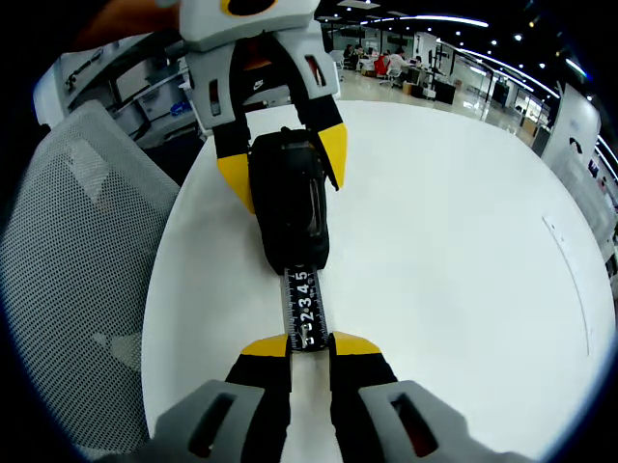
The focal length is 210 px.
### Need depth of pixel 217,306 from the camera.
The photo places pixel 217,306 at a depth of 5.5 in.

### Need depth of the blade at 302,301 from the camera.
The photo places the blade at 302,301 at a depth of 4.9 in.

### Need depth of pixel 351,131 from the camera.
The photo places pixel 351,131 at a depth of 11.8 in.

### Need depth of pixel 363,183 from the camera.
The photo places pixel 363,183 at a depth of 8.4 in.

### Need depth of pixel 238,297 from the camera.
The photo places pixel 238,297 at a depth of 5.6 in.

